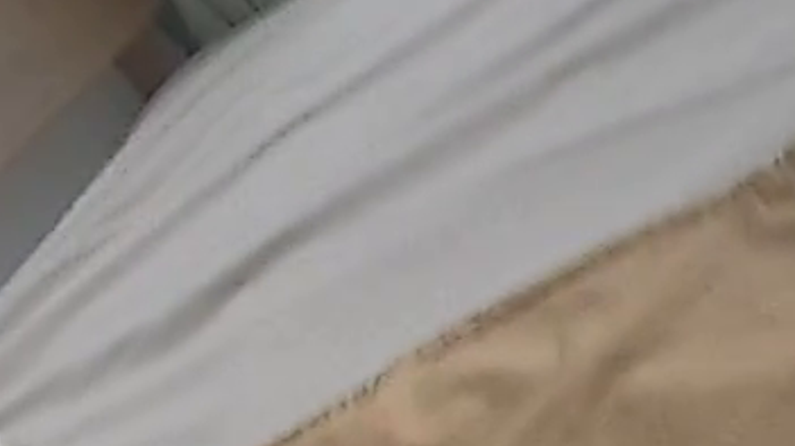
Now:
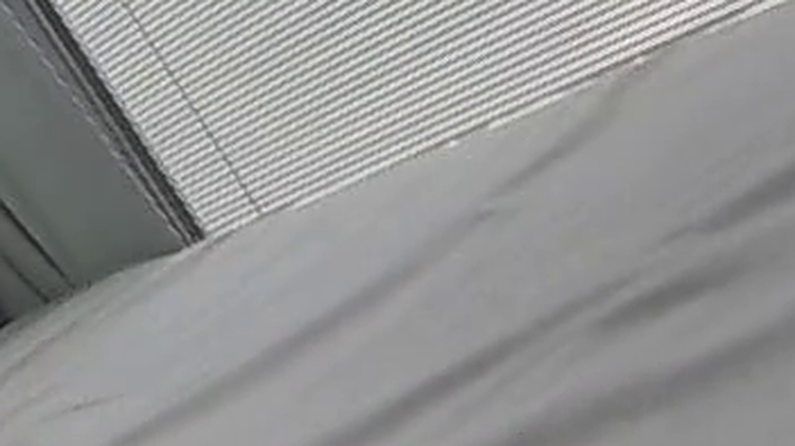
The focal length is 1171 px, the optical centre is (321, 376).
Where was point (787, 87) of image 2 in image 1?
out of view
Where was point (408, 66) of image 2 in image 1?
out of view
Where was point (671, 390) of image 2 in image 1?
out of view
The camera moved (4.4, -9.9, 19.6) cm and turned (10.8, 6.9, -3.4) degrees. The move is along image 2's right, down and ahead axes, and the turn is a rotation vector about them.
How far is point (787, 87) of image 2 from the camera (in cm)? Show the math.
In image 1: out of view, so can't triangulate
Depth ≈ 67.0 cm
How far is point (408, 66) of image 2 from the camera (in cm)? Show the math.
In image 1: out of view, so can't triangulate
Depth ≈ 114.2 cm
